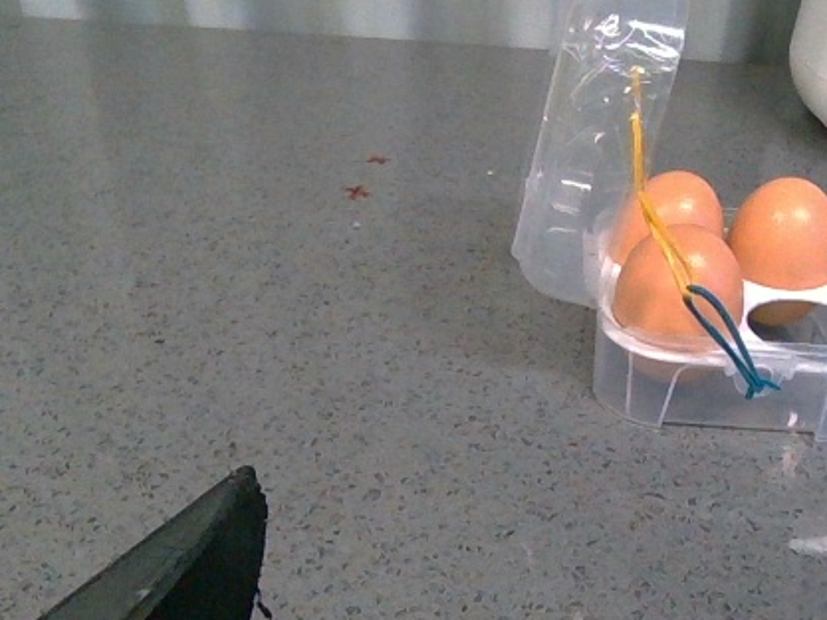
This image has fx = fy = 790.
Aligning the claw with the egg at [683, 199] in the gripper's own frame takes 5.2 centimeters right and 3.2 centimeters down.
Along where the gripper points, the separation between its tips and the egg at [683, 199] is 19.3 centimeters.
